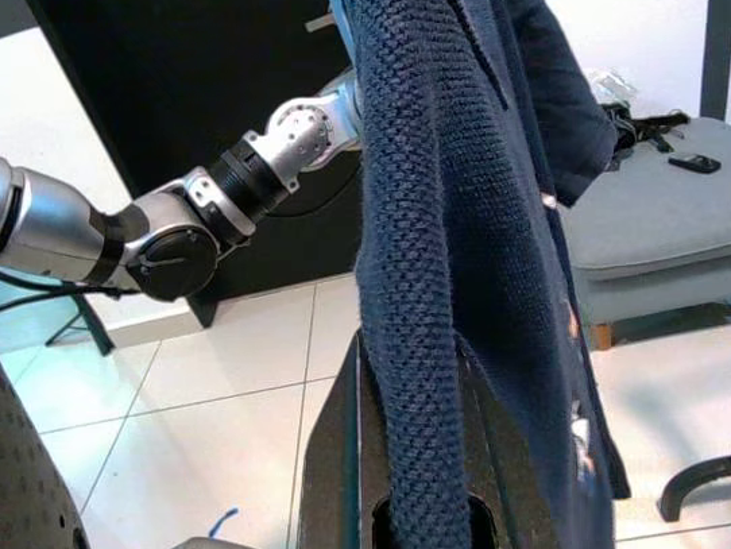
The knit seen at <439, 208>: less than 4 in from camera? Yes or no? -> Yes.
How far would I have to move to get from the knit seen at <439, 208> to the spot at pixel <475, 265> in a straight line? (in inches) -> 1.4 in or so.
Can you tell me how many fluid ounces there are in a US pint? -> There are 16 US fluid ounces in a US pint.
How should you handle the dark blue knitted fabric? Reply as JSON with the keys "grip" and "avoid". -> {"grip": "pinch a thick folded part gently but firmly", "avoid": "snagging or stretching the knit"}
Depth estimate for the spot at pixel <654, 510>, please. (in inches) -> Depth: 37.5 in.
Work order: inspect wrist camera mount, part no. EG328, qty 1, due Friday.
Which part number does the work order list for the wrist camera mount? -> EG328
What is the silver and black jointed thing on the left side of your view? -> A robot arm
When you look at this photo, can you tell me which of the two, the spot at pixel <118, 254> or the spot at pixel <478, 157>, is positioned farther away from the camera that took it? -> The farther one is the spot at pixel <118, 254>.
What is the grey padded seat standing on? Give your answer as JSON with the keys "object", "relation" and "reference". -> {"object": "grey padded seat", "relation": "on", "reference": "tiled floor"}
